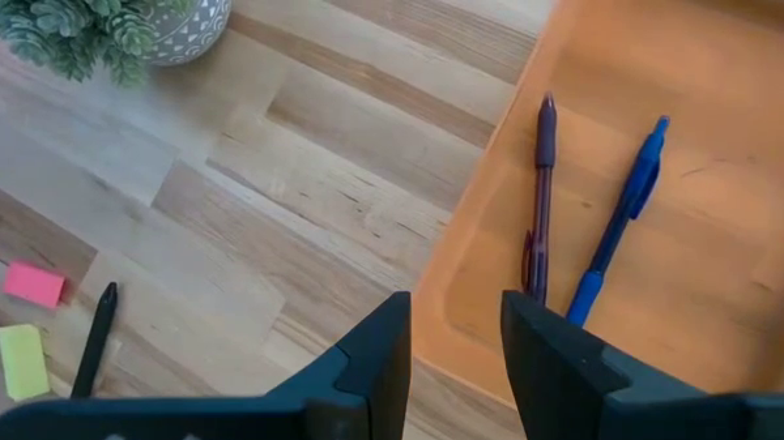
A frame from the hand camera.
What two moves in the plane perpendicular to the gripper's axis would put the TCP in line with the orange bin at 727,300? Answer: Go 161 millimeters right and 61 millimeters down.
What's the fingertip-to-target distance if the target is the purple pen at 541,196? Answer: About 160 millimeters from the purple pen at 541,196.
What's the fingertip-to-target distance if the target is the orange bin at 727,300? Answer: About 206 millimeters from the orange bin at 727,300.
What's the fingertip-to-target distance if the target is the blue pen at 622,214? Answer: About 172 millimeters from the blue pen at 622,214.
